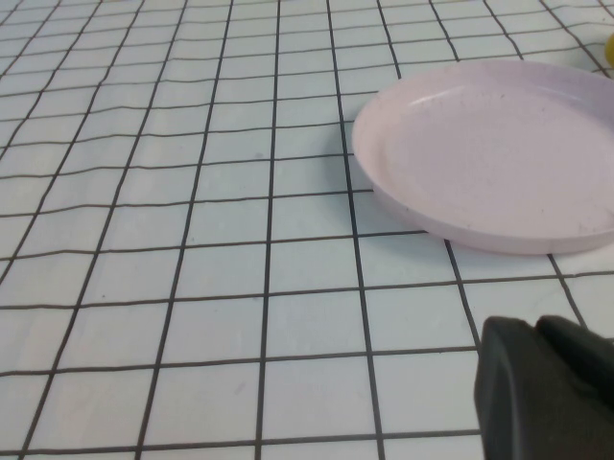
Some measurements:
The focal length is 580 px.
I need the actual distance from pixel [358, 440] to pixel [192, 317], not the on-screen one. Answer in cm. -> 10.4cm
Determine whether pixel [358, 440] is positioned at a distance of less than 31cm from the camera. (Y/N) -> Y
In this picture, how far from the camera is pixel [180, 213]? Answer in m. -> 0.350m
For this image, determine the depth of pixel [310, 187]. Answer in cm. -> 35.6cm
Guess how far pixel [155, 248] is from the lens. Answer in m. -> 0.329m
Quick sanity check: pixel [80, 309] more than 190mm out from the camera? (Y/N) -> Y
